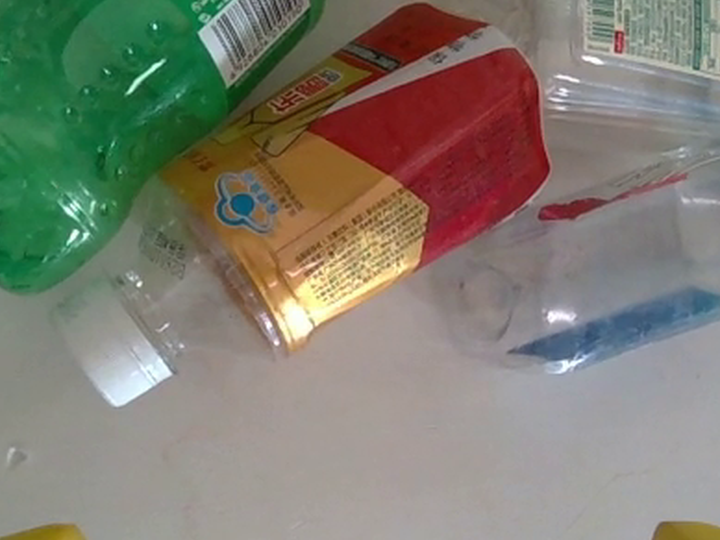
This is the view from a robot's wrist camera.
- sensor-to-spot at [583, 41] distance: 19.9 centimeters
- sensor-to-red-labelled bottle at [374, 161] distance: 17.3 centimeters
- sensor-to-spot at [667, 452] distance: 28.1 centimeters
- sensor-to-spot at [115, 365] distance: 16.9 centimeters
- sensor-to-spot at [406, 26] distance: 19.1 centimeters
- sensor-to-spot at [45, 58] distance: 14.9 centimeters
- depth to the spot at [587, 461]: 26.7 centimeters
